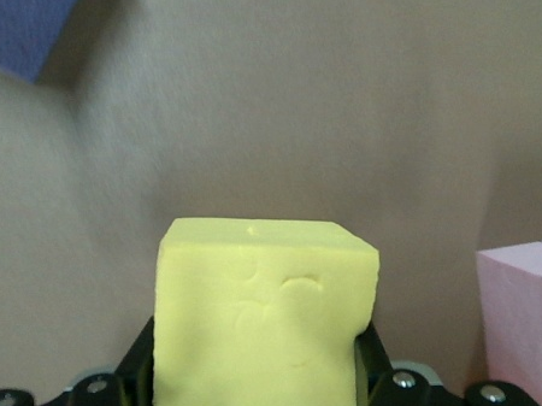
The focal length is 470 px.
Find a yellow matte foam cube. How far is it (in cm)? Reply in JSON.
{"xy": [263, 300], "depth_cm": 12.7}
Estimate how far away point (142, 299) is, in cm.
18.0
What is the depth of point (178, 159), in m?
0.182
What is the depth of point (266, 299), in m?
0.127
